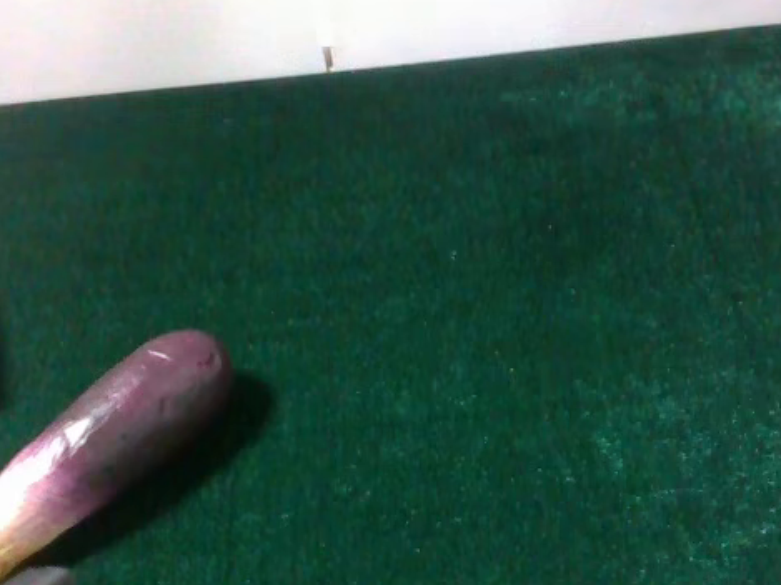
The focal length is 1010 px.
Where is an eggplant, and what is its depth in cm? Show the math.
Location: (149, 405)
Edges: (31, 443), (87, 515)
Span in the image = sqrt((87 - 31)^2 + (515 - 443)^2) = 91 px
Physical span ≈ 3.8 cm
Depth = focal length * physical span / span in the image = 1010 * 3.8 / 91 = 42.2 cm
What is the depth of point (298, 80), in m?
0.657
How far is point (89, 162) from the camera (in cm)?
61.5
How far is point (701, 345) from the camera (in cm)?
49.4
